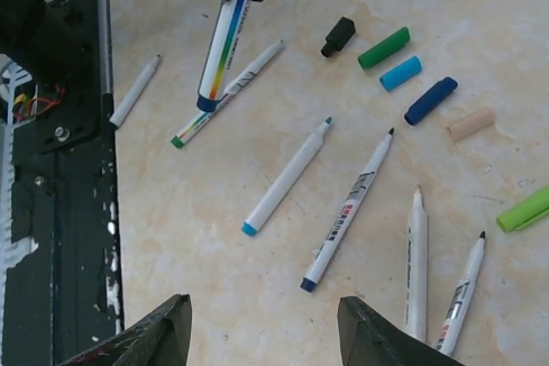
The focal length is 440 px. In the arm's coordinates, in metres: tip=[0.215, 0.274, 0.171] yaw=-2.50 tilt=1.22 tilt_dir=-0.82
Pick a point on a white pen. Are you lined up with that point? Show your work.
White pen: at (363, 184)
Going straight down, the gripper lands at: (336, 350)
Offset right in the picture ≈ 0.026 m
Offset up in the picture ≈ 0.113 m
Picture right, in the arm's axes = (cos(yaw), sin(yaw)) = (cos(-2.50), sin(-2.50)) = (-0.801, -0.598)
Picture up, in the arm's axes = (-sin(yaw), cos(yaw)) = (0.598, -0.801)
Move = offset right * picture right + offset up * picture up = 0.026 * (-0.801, -0.598) + 0.113 * (0.598, -0.801) = (0.047, -0.106) m
New position = tip + move = (0.215, 0.274) + (0.047, -0.106) = (0.262, 0.168) m
Length of the move = sqrt(0.047^2 + (-0.106)^2) = 0.116 m
Lined up (within 0.02 m)? 0.116 >= 0.02, so no
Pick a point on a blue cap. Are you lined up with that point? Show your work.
Blue cap: at (395, 78)
Going straight down, the gripper lands at: (336, 350)
Offset right in the picture ≈ 0.056 m
Offset up in the picture ≈ 0.198 m
Picture right, in the arm's axes = (cos(yaw), sin(yaw)) = (cos(-2.50), sin(-2.50)) = (-0.801, -0.598)
Picture up, in the arm's axes = (-sin(yaw), cos(yaw)) = (0.598, -0.801)
Move = offset right * picture right + offset up * picture up = 0.056 * (-0.801, -0.598) + 0.198 * (0.598, -0.801) = (0.074, -0.192) m
New position = tip + move = (0.215, 0.274) + (0.074, -0.192) = (0.289, 0.082) m
Length of the move = sqrt(0.074^2 + (-0.192)^2) = 0.206 m
Lined up (within 0.02 m)? 0.206 >= 0.02, so no
